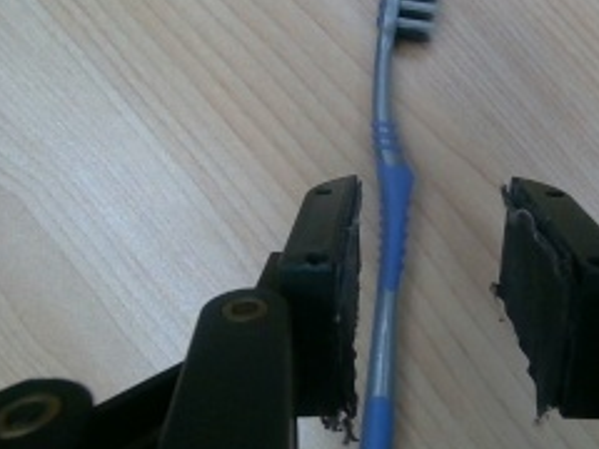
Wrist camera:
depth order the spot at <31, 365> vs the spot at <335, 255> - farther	the spot at <31, 365>
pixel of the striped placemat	not in view
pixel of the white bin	white bin not found
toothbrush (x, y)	<393, 200>
